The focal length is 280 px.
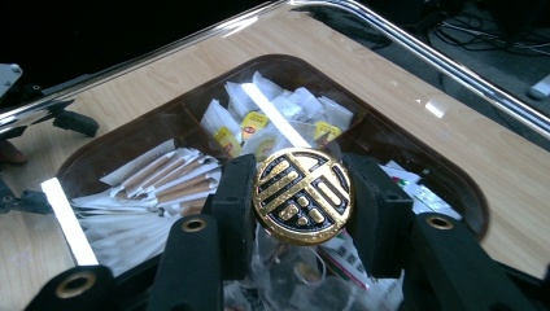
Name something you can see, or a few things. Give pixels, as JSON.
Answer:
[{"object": "clear lid", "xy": [415, 83]}]

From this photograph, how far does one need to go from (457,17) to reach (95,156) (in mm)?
2018

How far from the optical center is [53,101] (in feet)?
0.98

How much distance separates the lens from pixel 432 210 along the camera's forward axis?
0.711 ft

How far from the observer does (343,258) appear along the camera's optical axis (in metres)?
0.20

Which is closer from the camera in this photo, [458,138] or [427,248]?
[427,248]

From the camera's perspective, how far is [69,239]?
19.5 centimetres

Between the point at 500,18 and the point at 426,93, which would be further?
the point at 500,18

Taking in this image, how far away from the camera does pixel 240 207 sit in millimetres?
71

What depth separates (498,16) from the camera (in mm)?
1398

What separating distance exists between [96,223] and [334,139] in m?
0.20

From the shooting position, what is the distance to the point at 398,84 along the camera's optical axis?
36.3 cm

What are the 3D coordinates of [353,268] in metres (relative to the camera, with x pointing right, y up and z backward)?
(0.056, -0.080, -0.198)

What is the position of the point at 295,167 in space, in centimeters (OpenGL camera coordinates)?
(0.7, -0.4, -9.3)

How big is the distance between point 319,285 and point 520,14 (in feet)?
5.65

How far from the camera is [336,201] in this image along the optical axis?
86 millimetres

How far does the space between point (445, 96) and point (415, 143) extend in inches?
6.47

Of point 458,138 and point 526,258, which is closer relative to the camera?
point 526,258
